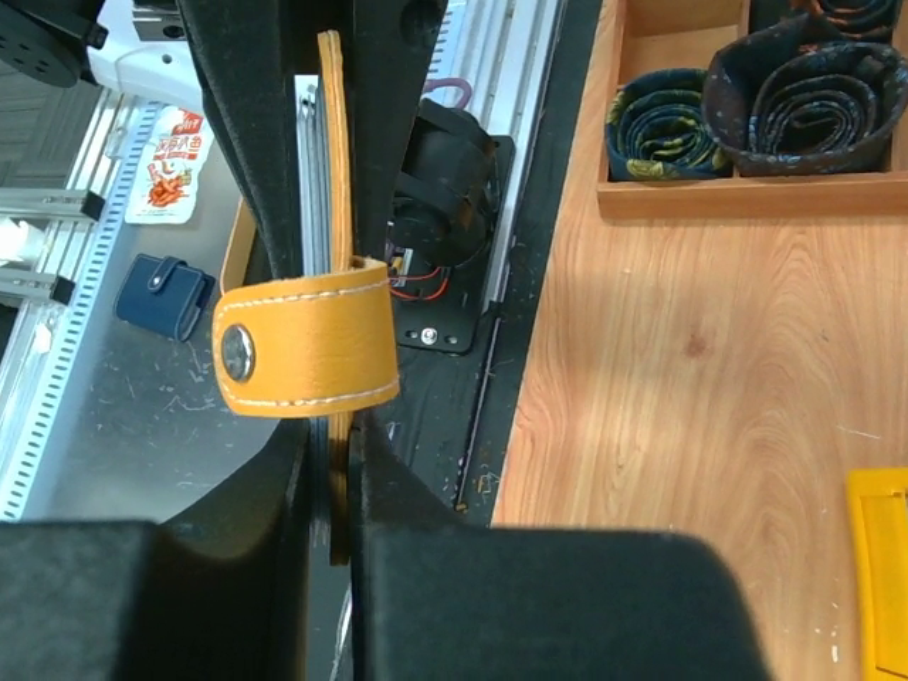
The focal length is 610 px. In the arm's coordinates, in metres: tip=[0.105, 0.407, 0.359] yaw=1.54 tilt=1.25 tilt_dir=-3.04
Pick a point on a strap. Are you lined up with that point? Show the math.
Strap: pixel (304, 329)
Going straight down, the gripper lands at: (338, 417)
Error right in the image: about 0.015 m, after correcting for the viewing angle (in raw pixels, the point is left of the landing spot)
Error up in the image: about 0.002 m
Image right, in the arm's axes = (cos(yaw), sin(yaw)) = (cos(1.54), sin(1.54)) = (0.031, 1.000)
Image up, in the arm's axes = (-sin(yaw), cos(yaw)) = (-1.000, 0.031)
Move = error right * image right + error up * image up = 0.015 * (0.031, 1.000) + 0.002 * (-1.000, 0.031) = (-0.002, 0.015) m
New position = tip + move = (0.105, 0.407) + (-0.002, 0.015) = (0.103, 0.422) m
Distance to move = sqrt((-0.002)^2 + 0.015^2) = 0.015 m
Lined up (within 0.02 m)? 0.015 < 0.02, so yes
